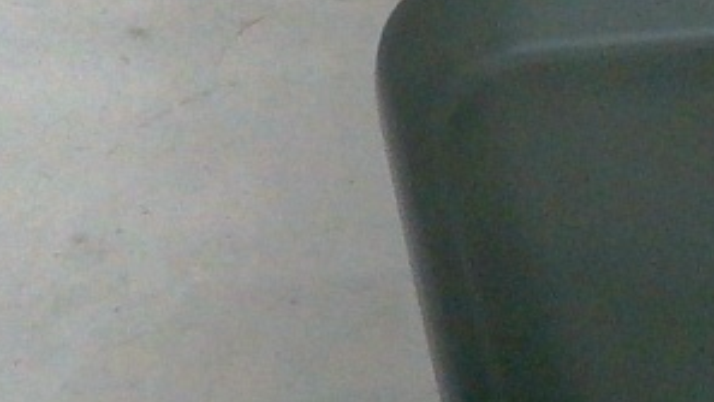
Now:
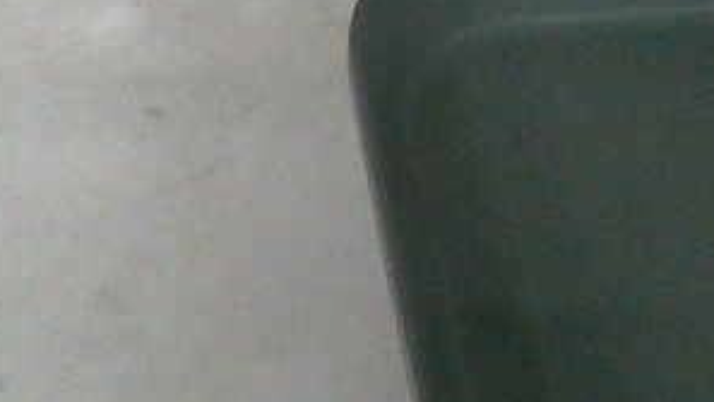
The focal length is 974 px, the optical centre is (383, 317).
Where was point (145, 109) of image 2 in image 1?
[129, 30]
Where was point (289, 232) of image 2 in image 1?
[297, 159]
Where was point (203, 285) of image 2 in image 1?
[195, 224]
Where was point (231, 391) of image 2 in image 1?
[231, 348]
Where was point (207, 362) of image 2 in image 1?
[202, 314]
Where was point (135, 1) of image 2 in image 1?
out of view
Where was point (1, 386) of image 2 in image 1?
out of view
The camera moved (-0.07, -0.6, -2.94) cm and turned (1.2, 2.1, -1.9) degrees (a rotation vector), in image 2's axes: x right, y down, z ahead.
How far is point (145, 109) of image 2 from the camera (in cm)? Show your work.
Same point in image 1: (129, 30)
Lens distortion: small
With the camera's turn undone = (129, 30) rotated by (-1.2, -2.1, 1.9) degrees = (102, 40)
Disparity in y = 40 - 109 = -69 px
Pixels from centre = 40 - 317 = -277 px
Depth = (focal length × move down - pixels from centre × move ahead) / disparity = (974 × (-0.6) - (-277) × (-2.94)) / (-69) = (-584.4 - 814.38) / (-69) = -1398.78 / (-69) = 20.3 cm
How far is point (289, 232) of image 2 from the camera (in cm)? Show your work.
Same point in image 1: (297, 159)
Lens distortion: small
With the camera's turn undone = (297, 159) rotated by (-1.2, -2.1, 1.9) degrees = (266, 176)
Disparity in y = 176 - 232 = -56 px
Pixels from centre = 176 - 317 = -141 px
Depth = (focal length × move down - pixels from centre × move ahead) / disparity = (974 × (-0.6) - (-141) × (-2.94)) / (-56) = (-584.4 - 414.54) / (-56) = -998.94 / (-56) = 17.8 cm
